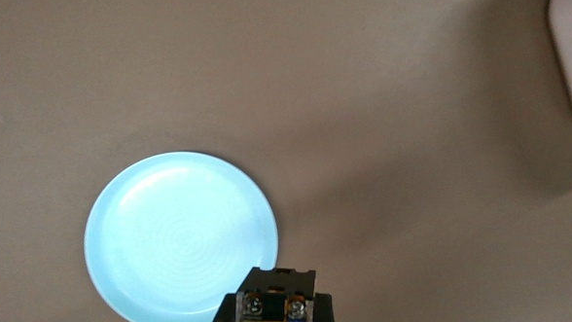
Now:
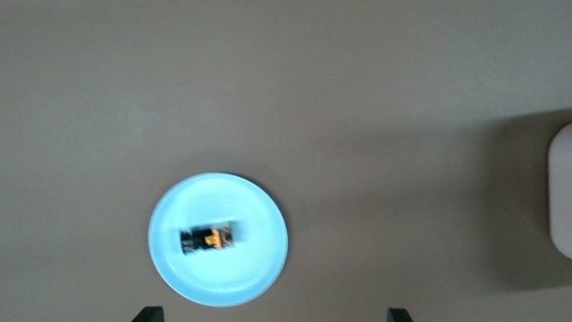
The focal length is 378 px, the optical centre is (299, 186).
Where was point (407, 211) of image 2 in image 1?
[409, 136]
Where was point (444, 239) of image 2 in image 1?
[461, 158]
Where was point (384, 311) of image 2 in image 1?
[418, 268]
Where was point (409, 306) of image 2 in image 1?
[444, 252]
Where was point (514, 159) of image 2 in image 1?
[512, 37]
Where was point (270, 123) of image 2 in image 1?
[207, 71]
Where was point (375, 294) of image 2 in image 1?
[402, 250]
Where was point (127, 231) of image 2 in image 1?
[59, 270]
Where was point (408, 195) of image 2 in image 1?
[404, 115]
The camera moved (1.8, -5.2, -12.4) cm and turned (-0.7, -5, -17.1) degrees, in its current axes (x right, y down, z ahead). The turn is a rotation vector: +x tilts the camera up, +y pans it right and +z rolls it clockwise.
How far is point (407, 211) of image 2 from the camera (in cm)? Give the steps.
Same point in image 1: (409, 136)
Lens distortion: small
Corrected for the turn = (409, 136) rotated by (0.7, 5, 17.1) degrees = (457, 170)
Disparity in x = 457 − 407 = 50 px
Pixels from centre = 457 − 299 = 158 px
Depth = (focal length × move right − pixels from centre × move ahead) ÷ disparity = (378 × 1.8 − 158 × (-12.4)) ÷ 50 = (680.4 − (-1959.2)) ÷ 50 = 2639.6 ÷ 50 = 52.8 cm
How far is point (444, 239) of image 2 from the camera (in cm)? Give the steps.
Same point in image 1: (461, 158)
Lens distortion: small
Corrected for the turn = (461, 158) rotated by (0.7, 5, 17.1) degrees = (503, 208)
Disparity in x = 503 − 444 = 59 px
Pixels from centre = 503 − 299 = 204 px
Depth = (focal length × move right − pixels from centre × move ahead) ÷ disparity = (378 × 1.8 − 204 × (-12.4)) ÷ 59 = (680.4 − (-2529.6)) ÷ 59 = 3210 ÷ 59 = 54.4 cm
